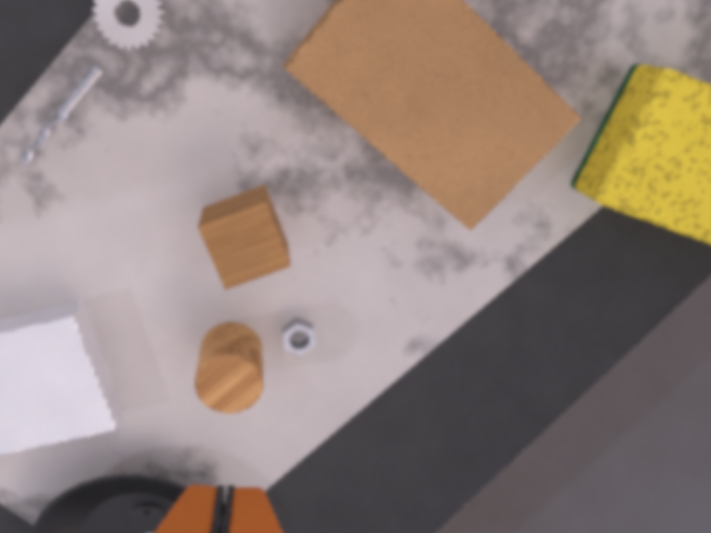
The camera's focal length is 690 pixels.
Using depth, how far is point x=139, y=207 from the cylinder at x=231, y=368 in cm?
approx 11 cm
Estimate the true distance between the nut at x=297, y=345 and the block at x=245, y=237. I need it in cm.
Best guess: 9 cm.
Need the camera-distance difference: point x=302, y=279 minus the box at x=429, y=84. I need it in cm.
6 cm.
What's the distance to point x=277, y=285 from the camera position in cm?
The depth is 42 cm.
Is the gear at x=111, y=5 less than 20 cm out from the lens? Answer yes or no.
No
